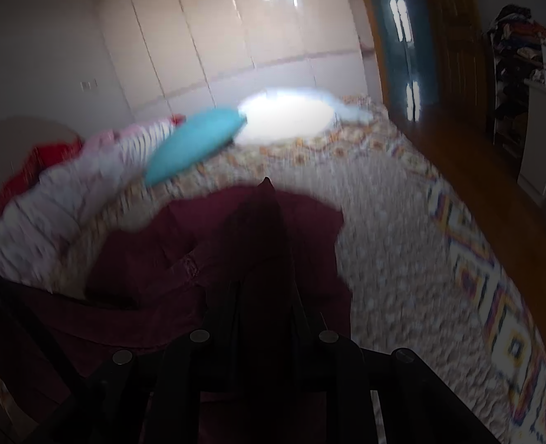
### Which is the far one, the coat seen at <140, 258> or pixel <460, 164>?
I'd go with pixel <460, 164>.

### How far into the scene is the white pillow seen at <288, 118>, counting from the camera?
Its depth is about 31.7 in.

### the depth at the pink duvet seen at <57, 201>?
Roughly 25.3 in from the viewpoint.

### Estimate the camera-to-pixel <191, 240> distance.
14.2 in or so.

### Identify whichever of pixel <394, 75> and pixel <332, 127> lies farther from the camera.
Pixel <394, 75> is deeper.

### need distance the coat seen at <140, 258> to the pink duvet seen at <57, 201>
Best guess: 24.9 in.

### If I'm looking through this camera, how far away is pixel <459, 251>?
Depth: 12.7 in.

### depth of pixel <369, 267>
About 13.8 in.

